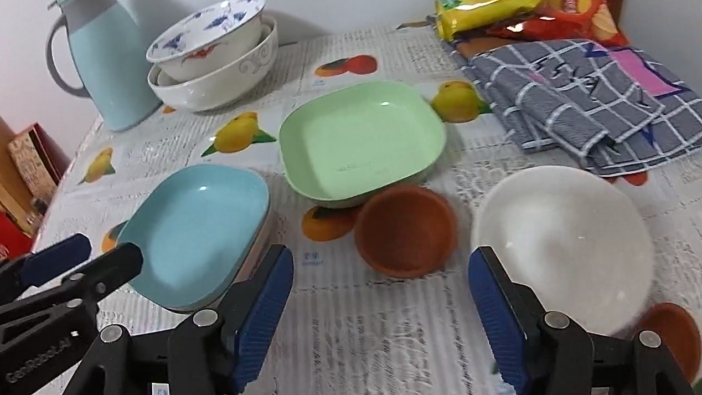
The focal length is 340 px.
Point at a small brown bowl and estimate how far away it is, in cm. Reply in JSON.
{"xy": [406, 227], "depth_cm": 24.8}
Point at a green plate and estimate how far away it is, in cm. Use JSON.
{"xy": [363, 138], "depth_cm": 33.8}
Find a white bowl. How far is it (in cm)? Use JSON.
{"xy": [566, 235], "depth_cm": 22.1}
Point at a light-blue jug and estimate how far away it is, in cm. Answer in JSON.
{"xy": [108, 47], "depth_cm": 34.5}
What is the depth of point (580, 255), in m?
0.213
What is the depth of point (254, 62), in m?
0.374
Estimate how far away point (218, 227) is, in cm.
26.8
